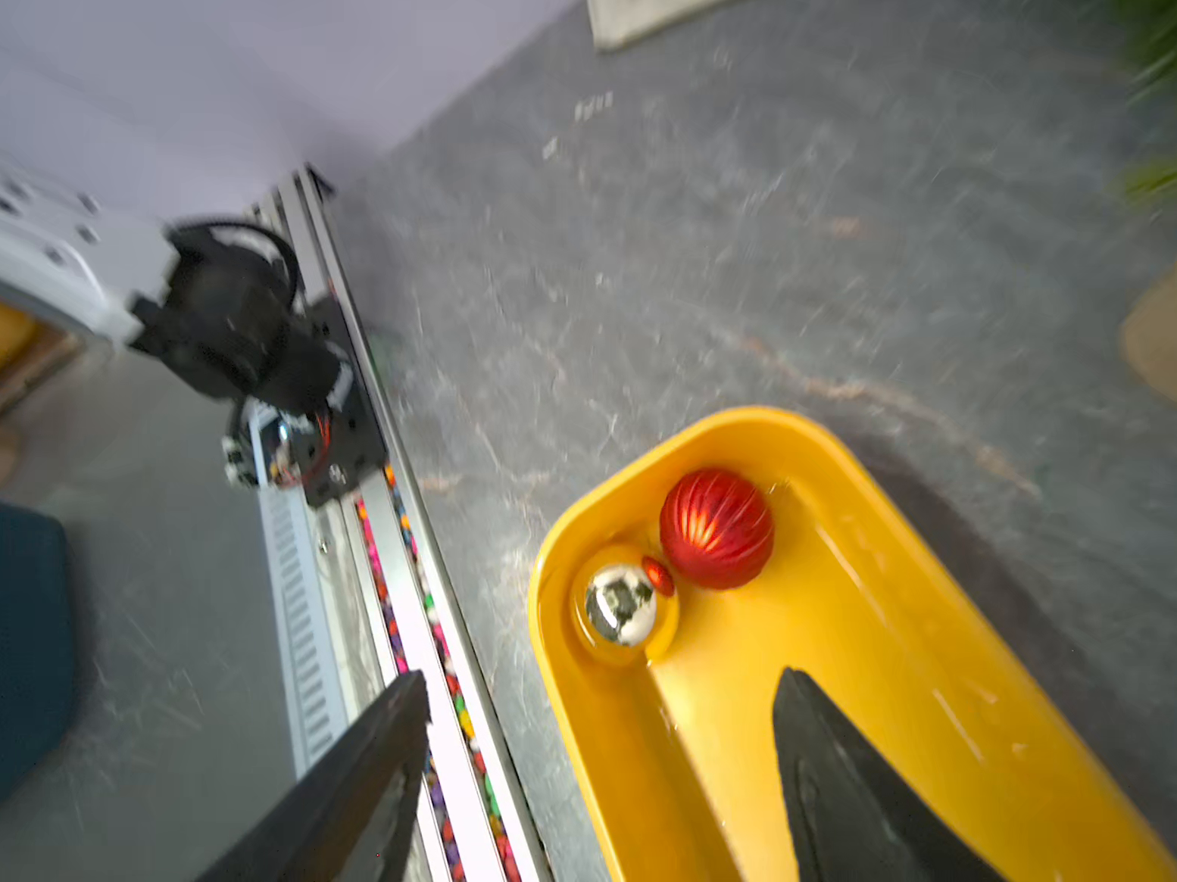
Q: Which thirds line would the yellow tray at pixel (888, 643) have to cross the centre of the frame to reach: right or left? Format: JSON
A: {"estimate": "left"}
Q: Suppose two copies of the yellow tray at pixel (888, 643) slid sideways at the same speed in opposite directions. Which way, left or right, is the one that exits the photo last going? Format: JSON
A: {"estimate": "left"}
